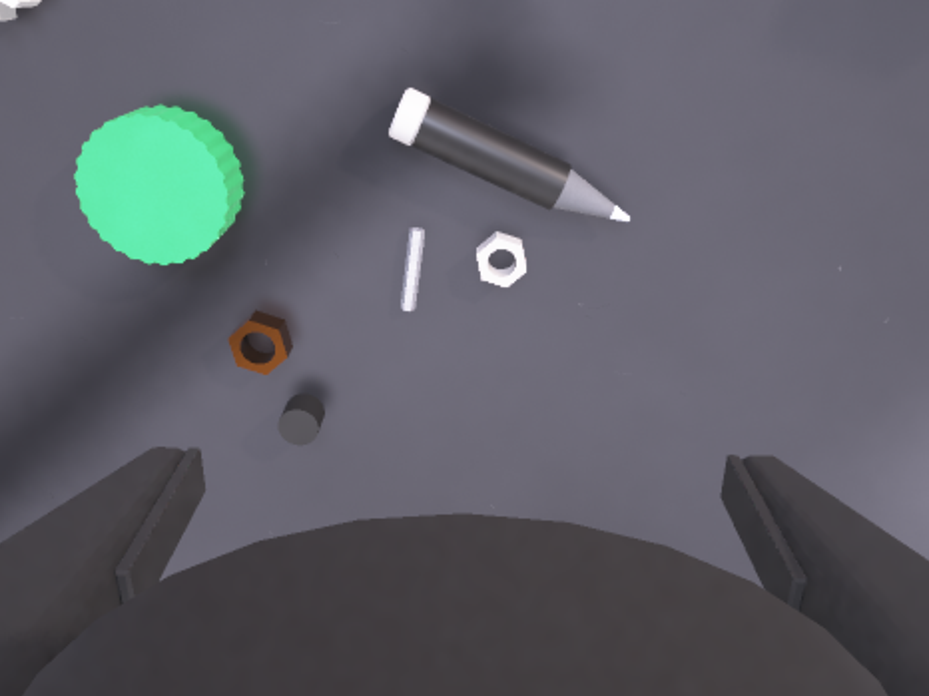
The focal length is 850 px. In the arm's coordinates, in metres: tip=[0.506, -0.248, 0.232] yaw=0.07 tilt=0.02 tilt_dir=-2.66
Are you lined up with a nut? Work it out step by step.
Nut: pixel (501, 274)
Spot straight below the gripper: (478, 175)
Error right in the picture ≈ 0.009 m
Error up in the picture ≈ -0.033 m
Picture right, in the arm's axes = (cos(yaw), sin(yaw)) = (cos(0.07), sin(0.07)) = (0.998, 0.070)
Picture up, in the arm's axes = (-sin(yaw), cos(yaw)) = (-0.070, 0.998)
Move = error right × picture right + error up × picture up = 0.009 × (0.998, 0.070) + (-0.033) × (-0.070, 0.998) = (0.011, -0.032) m
Target = tip + move = (0.506, -0.248) + (0.011, -0.032) = (0.517, -0.280) m
Distance to move = √(0.011² + (-0.032)²) = 0.034 m
Lined up (within 0.02 m)? 0.034 ≥ 0.02, so no
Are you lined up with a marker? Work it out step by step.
Marker: pixel (495, 156)
Spot straight below the gripper: (478, 175)
Error right in the picture ≈ 0.006 m
Error up in the picture ≈ 0.011 m
Picture right, in the arm's axes = (cos(yaw), sin(yaw)) = (cos(0.07), sin(0.07)) = (0.998, 0.070)
Picture up, in the arm's axes = (-sin(yaw), cos(yaw)) = (-0.070, 0.998)
Move = error right × picture right + error up × picture up = 0.006 × (0.998, 0.070) + 0.011 × (-0.070, 0.998) = (0.005, 0.011) m
Target = tip + move = (0.506, -0.248) + (0.005, 0.011) = (0.511, -0.237) m
Distance to move = √(0.005² + 0.011²) = 0.012 m
Lined up (within 0.02 m)? 0.012 < 0.02, so yes
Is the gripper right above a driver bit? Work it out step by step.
Driver bit: pixel (411, 268)
Spot straight below the gripper: (478, 175)
Error right in the picture ≈ -0.022 m
Error up in the picture ≈ -0.032 m
Picture right, in the arm's axes = (cos(yaw), sin(yaw)) = (cos(0.07), sin(0.07)) = (0.998, 0.070)
Picture up, in the arm's axes = (-sin(yaw), cos(yaw)) = (-0.070, 0.998)
Move = error right × picture right + error up × picture up = -0.022 × (0.998, 0.070) + (-0.032) × (-0.070, 0.998) = (-0.020, -0.033) m
Target = tip + move = (0.506, -0.248) + (-0.020, -0.033) = (0.486, -0.281) m
Distance to move = √((-0.020)² + (-0.033)²) = 0.039 m
Lined up (within 0.02 m)? 0.039 ≥ 0.02, so no
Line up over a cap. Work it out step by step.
Cap: pixel (158, 184)
Spot straight below the gripper: (478, 175)
Error right in the picture ≈ -0.103 m
Error up in the picture ≈ -0.001 m
Picture right, in the arm's axes = (cos(yaw), sin(yaw)) = (cos(0.07), sin(0.07)) = (0.998, 0.070)
Picture up, in the arm's axes = (-sin(yaw), cos(yaw)) = (-0.070, 0.998)
Move = error right × picture right + error up × picture up = -0.103 × (0.998, 0.070) + (-0.001) × (-0.070, 0.998) = (-0.103, -0.008) m
Target = tip + move = (0.506, -0.248) + (-0.103, -0.008) = (0.403, -0.256) m
Distance to move = √((-0.103)² + (-0.008)²) = 0.103 m
Already lined up (within 0.02 m)? 0.103 ≥ 0.02, so no
